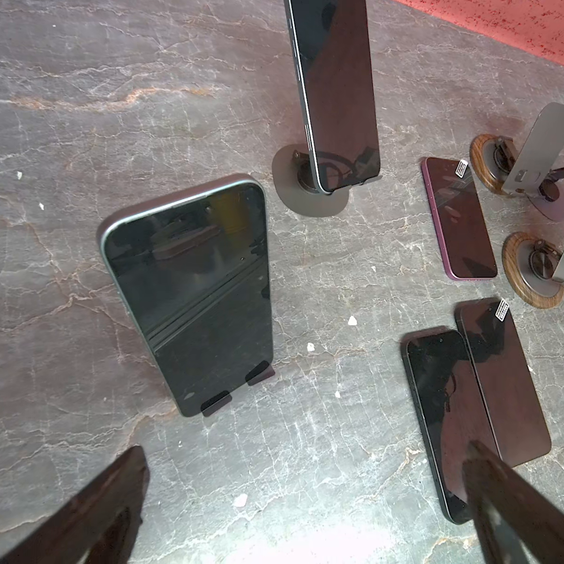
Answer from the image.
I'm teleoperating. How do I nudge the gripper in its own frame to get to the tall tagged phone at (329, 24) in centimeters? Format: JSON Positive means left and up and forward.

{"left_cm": -2.1, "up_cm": 14.0, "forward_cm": 22.7}

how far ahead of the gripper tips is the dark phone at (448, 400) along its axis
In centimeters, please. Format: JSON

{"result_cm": 15.4}

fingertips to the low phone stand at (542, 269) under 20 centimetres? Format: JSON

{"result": false}

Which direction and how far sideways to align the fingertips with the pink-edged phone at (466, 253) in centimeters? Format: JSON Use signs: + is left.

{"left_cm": -18.8}

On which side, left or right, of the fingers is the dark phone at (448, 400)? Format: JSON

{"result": "right"}

